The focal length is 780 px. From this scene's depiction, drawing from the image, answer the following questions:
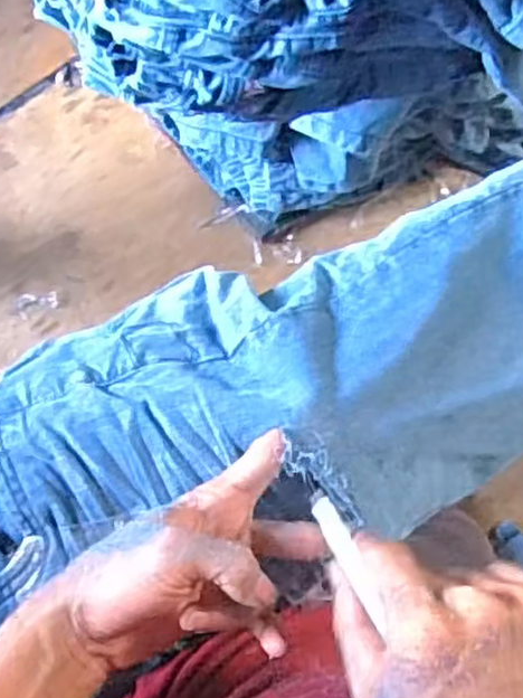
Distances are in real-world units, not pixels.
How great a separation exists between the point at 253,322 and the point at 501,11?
1.097ft

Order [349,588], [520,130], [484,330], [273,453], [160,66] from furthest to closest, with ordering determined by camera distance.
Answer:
[520,130], [160,66], [484,330], [273,453], [349,588]

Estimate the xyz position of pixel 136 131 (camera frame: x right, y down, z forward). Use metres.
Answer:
(-0.217, -0.377, 1.407)

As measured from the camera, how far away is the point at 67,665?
1.218ft

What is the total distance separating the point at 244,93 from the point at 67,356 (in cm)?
31.2

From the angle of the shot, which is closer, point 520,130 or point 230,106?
point 230,106

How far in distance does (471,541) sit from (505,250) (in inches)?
18.72

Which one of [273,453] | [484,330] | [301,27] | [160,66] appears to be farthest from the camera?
[160,66]

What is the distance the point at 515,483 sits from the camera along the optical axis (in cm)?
152.5

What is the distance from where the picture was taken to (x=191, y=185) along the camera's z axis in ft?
4.78

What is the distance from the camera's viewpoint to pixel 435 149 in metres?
1.36

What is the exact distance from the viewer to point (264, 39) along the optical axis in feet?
1.95

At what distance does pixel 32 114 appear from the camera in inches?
54.88

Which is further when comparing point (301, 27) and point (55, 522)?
point (301, 27)

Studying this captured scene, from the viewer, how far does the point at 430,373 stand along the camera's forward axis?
1.479 ft

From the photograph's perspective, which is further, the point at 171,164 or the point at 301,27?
the point at 171,164

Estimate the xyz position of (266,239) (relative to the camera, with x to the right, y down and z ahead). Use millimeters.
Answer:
(9, -189, 1395)

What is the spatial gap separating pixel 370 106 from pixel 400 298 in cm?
50.5

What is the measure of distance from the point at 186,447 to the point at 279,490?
5.8cm

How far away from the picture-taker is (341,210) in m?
1.40

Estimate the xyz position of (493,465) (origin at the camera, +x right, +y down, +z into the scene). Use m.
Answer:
(0.146, 0.074, 0.490)

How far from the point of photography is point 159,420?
43.2 cm

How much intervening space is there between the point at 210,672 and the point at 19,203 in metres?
1.14
